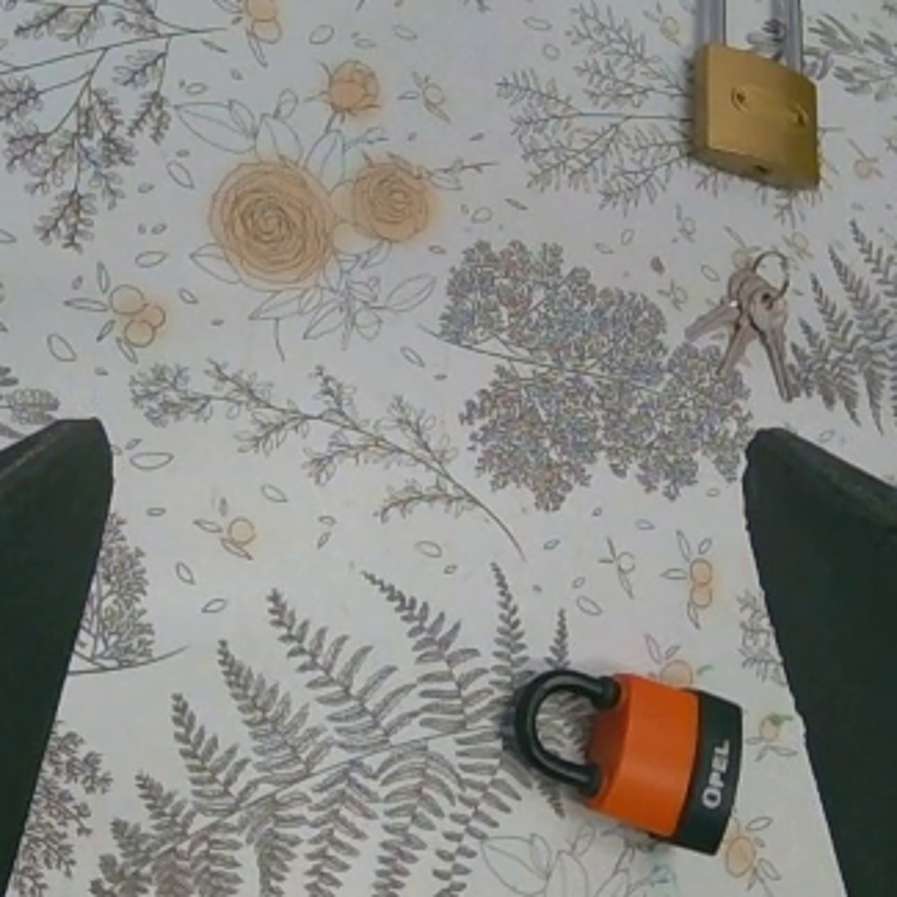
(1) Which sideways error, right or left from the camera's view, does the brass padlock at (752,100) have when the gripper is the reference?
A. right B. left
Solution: A. right
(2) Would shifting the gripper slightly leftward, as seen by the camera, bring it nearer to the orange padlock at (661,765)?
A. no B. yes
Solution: A. no
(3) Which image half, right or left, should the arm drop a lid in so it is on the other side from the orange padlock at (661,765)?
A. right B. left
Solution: B. left
